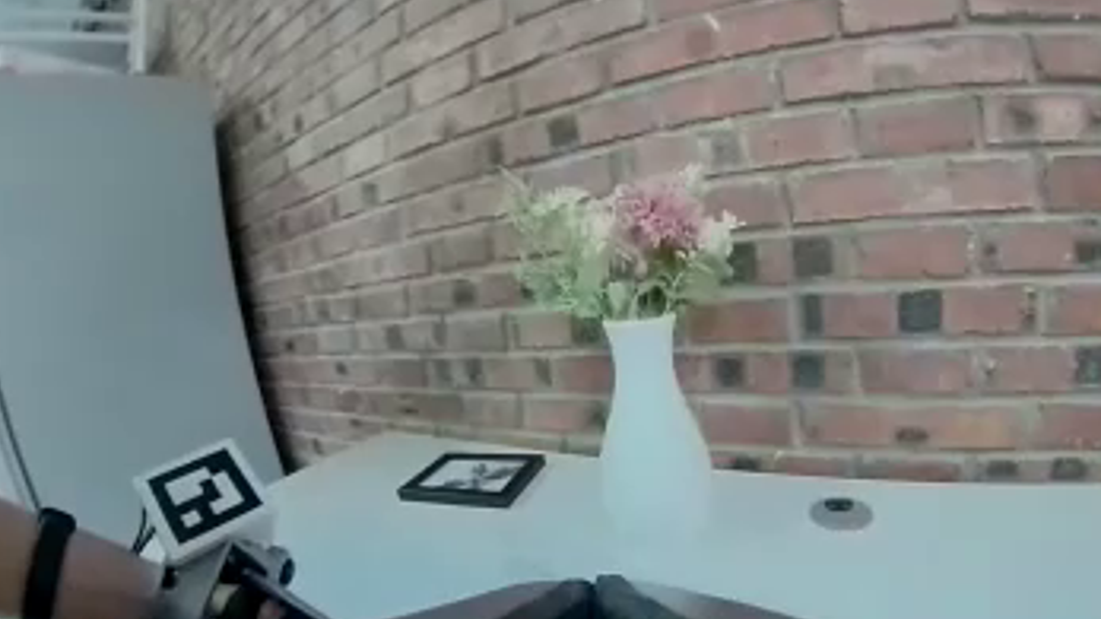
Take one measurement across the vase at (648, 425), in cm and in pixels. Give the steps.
Physical span ~ 7.5 cm
Opposite edges: (607, 425), (696, 425)
Apparent span = 696 - 607 = 89 px
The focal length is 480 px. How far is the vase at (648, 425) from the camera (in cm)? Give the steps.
Depth = focal length * physical span / apparent span = 480 * 7.5 / 89 = 40.4 cm
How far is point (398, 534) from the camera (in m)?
0.489
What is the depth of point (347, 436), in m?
0.936
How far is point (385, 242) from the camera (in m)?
0.739
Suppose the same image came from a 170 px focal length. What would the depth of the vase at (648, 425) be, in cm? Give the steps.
Depth = focal length * physical span / apparent span = 170 * 7.5 / 89 = 14.3 cm
